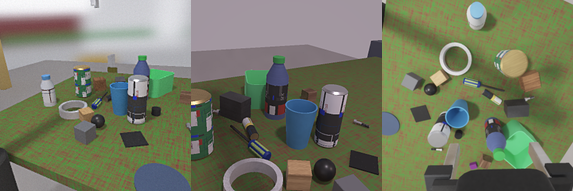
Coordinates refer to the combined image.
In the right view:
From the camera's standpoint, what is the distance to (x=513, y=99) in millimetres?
471

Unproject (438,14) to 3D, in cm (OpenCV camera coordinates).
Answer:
(-11.2, -23.1, 39.2)

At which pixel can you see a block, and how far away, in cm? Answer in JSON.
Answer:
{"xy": [516, 108], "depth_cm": 42.1}

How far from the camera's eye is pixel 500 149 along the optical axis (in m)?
0.348

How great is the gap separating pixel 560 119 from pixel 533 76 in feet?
0.747

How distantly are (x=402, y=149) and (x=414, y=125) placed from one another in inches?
4.65

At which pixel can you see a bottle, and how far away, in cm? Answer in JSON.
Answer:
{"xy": [495, 138], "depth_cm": 37.9}

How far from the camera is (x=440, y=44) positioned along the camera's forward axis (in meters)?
0.416

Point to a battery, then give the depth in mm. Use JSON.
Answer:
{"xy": [491, 97], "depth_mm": 447}

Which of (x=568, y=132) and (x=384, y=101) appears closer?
(x=384, y=101)

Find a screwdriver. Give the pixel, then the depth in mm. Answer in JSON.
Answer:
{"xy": [477, 83], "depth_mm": 433}

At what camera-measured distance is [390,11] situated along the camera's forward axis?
389 millimetres

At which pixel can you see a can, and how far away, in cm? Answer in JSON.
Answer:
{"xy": [511, 63], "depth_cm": 31.5}

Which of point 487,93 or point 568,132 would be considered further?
point 568,132

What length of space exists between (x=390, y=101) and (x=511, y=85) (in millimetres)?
416

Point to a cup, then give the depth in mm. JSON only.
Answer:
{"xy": [458, 114], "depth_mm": 458}

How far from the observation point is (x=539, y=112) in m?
0.489

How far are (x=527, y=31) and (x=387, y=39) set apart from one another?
1.373 feet

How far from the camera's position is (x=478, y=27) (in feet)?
1.204

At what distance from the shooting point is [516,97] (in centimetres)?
47.0

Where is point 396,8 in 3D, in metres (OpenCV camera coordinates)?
(-0.225, -0.245, 0.387)

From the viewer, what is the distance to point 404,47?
419mm
